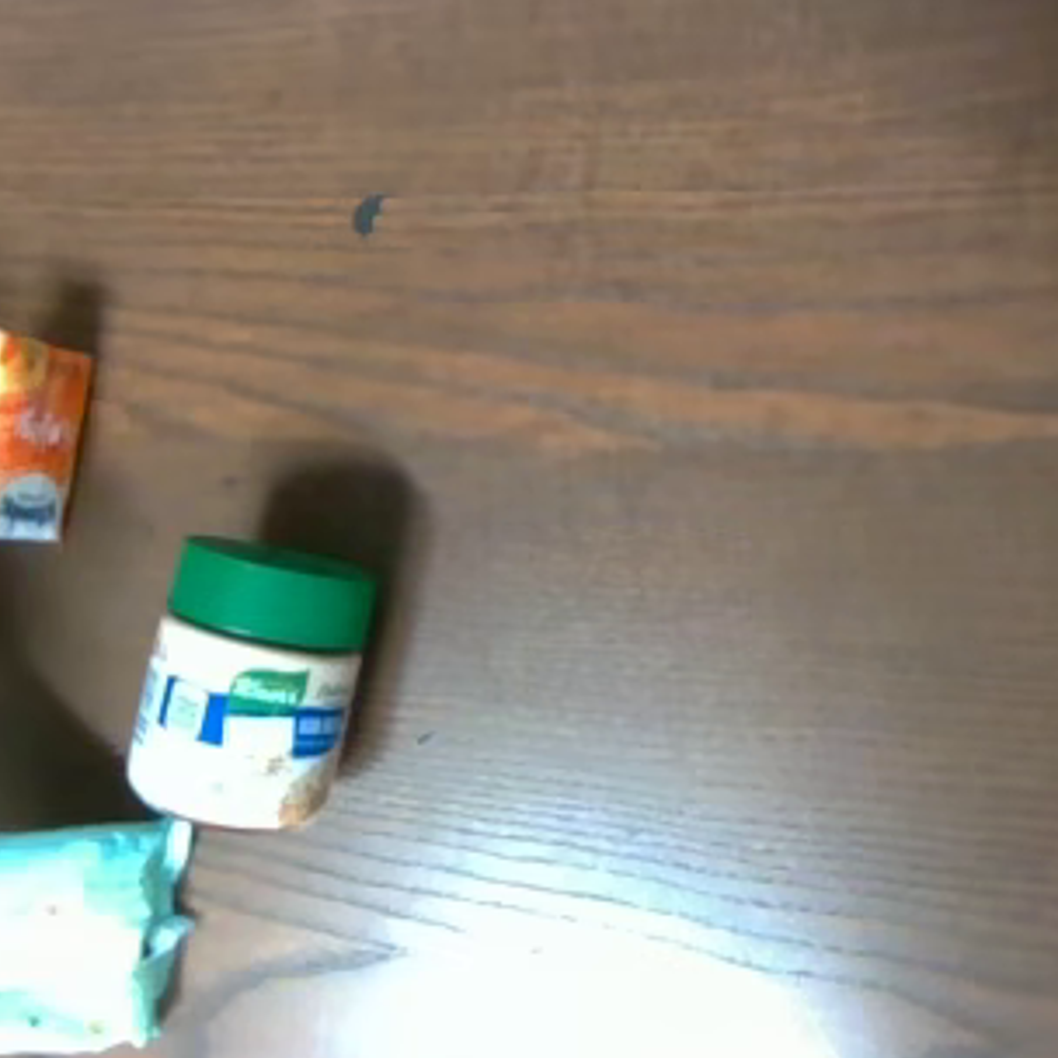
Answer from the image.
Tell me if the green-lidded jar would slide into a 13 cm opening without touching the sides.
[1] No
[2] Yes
[2] Yes

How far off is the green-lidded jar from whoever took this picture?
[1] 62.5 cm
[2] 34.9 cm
[2] 34.9 cm

